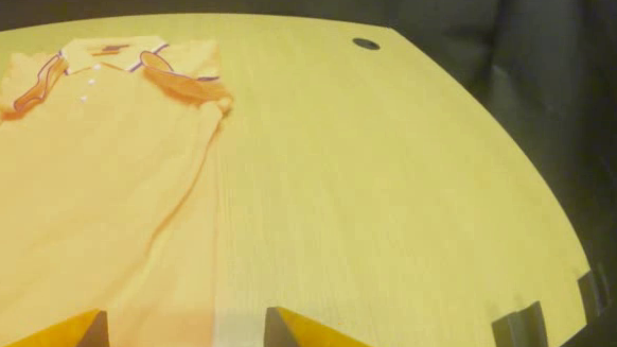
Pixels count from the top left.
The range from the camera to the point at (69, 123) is 28.7 centimeters.
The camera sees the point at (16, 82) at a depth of 31.2 centimeters.
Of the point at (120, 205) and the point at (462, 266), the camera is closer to the point at (120, 205).
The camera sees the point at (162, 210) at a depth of 23.9 centimeters.
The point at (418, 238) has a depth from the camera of 28.3 centimeters.
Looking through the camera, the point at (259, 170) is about 29.9 centimeters away.
